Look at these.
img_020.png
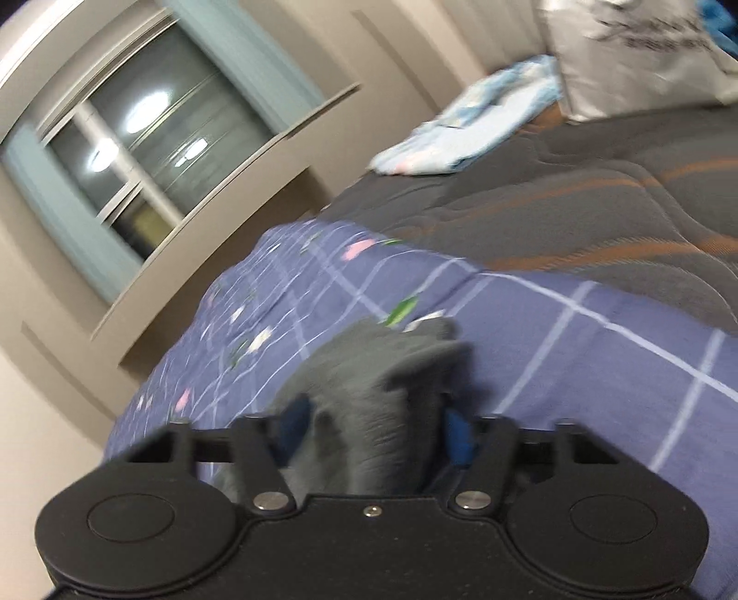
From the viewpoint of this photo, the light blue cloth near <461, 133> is 24.7 inches away.
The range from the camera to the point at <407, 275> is 10.4 inches.
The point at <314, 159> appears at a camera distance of 57.1 inches.
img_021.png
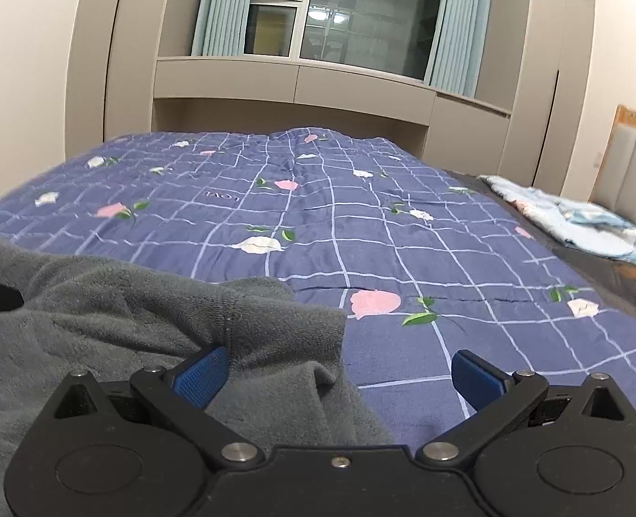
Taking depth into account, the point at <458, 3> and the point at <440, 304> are 87.6 inches apart.
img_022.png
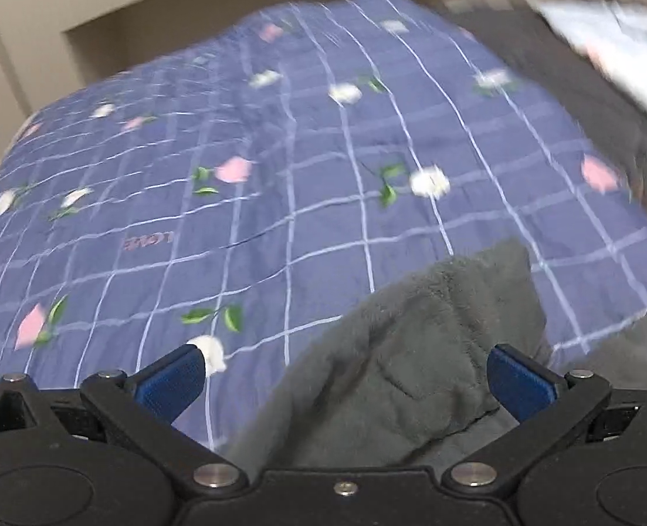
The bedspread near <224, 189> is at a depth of 18.9 inches.
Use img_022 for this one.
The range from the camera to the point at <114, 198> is 20.5 inches.
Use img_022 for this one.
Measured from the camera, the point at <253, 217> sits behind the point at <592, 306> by 6.1 inches.
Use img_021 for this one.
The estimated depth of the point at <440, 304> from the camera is 10.6 inches.
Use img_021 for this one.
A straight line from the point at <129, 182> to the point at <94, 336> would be 17.5 inches long.
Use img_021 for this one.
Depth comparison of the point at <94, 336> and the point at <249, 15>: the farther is the point at <249, 15>.
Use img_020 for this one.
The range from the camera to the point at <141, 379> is 56.9 inches.
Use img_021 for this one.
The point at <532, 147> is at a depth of 62.8 inches.
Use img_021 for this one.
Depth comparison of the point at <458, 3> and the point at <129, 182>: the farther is the point at <458, 3>.
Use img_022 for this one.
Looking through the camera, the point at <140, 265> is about 16.5 inches away.
